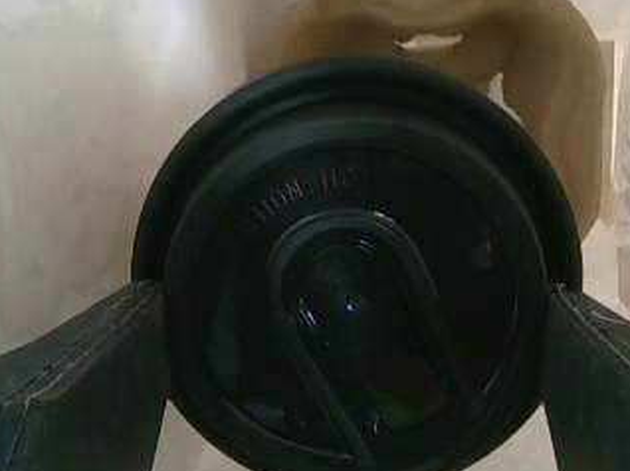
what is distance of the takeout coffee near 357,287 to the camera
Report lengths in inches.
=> 5.6 in from the camera.
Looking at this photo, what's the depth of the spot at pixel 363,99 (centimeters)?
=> 14.2 cm from the camera.
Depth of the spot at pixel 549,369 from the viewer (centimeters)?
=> About 13.7 cm.
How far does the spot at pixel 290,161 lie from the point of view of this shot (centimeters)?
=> About 13.9 cm.
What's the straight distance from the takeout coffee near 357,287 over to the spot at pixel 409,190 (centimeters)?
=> That's roughly 2.0 cm.
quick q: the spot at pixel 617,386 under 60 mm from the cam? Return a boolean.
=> False
